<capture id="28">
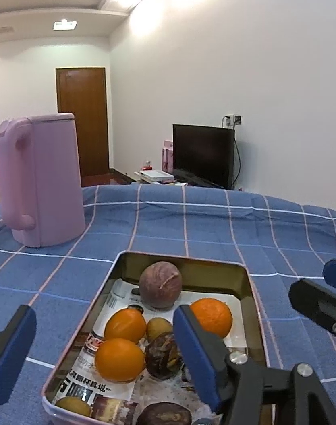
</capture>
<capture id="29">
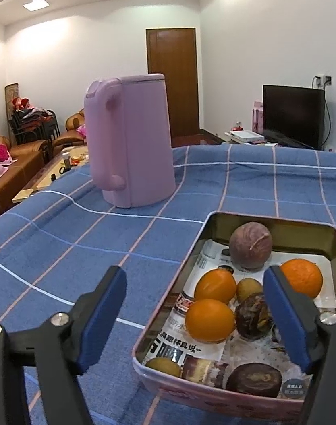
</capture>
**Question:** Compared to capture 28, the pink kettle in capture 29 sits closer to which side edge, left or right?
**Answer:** right

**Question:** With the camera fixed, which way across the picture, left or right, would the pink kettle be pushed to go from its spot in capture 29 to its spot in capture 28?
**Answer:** left

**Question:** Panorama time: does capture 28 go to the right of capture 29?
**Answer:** yes

